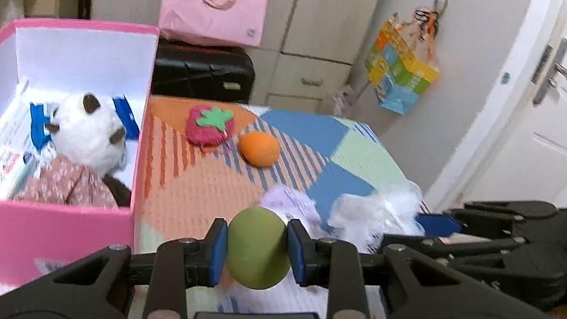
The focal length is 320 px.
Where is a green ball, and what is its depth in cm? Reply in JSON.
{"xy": [256, 261], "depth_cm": 14.1}
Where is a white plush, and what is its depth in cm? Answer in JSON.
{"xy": [87, 131], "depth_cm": 24.7}
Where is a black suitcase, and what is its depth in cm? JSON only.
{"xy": [186, 70], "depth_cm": 88.2}
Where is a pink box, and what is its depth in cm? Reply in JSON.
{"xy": [33, 42], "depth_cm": 31.8}
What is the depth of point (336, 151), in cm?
44.8
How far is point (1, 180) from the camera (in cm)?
22.1
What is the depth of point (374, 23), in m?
1.161
